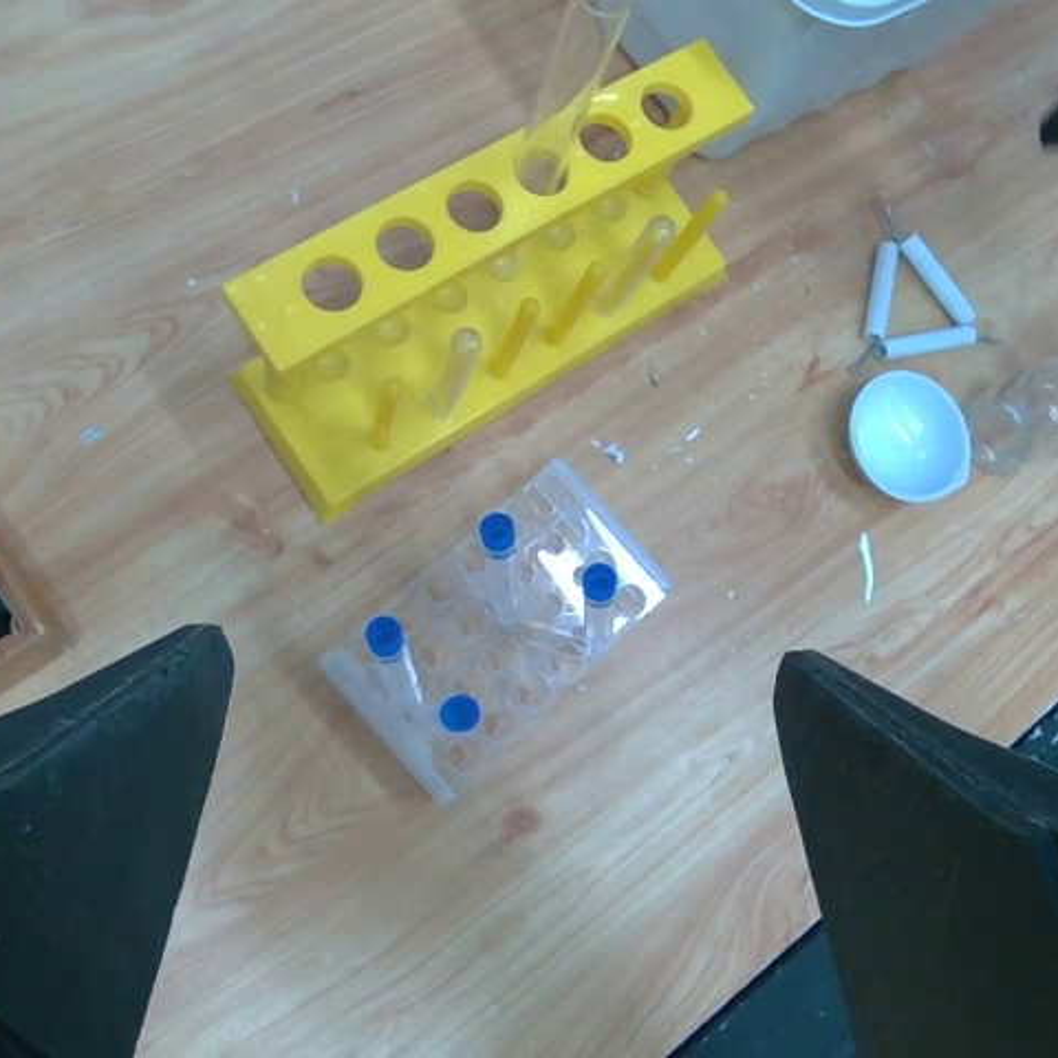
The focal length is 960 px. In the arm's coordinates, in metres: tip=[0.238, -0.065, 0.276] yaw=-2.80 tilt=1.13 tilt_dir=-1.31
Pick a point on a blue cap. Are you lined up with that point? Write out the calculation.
Blue cap: at (461, 706)
Spot straight below the gripper: (403, 731)
Offset right in the picture ≈ 0.016 m
Offset up in the picture ≈ 0.006 m
Picture right, in the arm's axes = (cos(yaw), sin(yaw)) = (cos(-2.80), sin(-2.80)) = (-0.942, -0.335)
Picture up, in the arm's axes = (-sin(yaw), cos(yaw)) = (0.335, -0.942)
Move = offset right × picture right + offset up × picture up = 0.016 × (-0.942, -0.335) + 0.006 × (0.335, -0.942) = (-0.013, -0.011) m
Goal = tip + move = (0.238, -0.065) + (-0.013, -0.011) = (0.225, -0.076) m
Length of the move = √((-0.013)² + (-0.011)²) = 0.017 m
Lined up (within 0.02 m)? 0.017 < 0.02, so yes
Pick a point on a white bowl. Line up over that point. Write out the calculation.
White bowl: at (909, 439)
Spot straight below the gripper: (403, 731)
Offset right in the picture ≈ 0.238 m
Offset up in the picture ≈ 0.145 m
Picture right, in the arm's axes = (cos(yaw), sin(yaw)) = (cos(-2.80), sin(-2.80)) = (-0.942, -0.335)
Picture up, in the arm's axes = (-sin(yaw), cos(yaw)) = (0.335, -0.942)
Move = offset right × picture right + offset up × picture up = 0.238 × (-0.942, -0.335) + 0.145 × (0.335, -0.942) = (-0.176, -0.216) m
Goal = tip + move = (0.238, -0.065) + (-0.176, -0.216) = (0.062, -0.281) m
Length of the move = √((-0.176)² + (-0.216)²) = 0.279 m
Lined up before moving (within 0.02 m)? 0.279 ≥ 0.02, so no
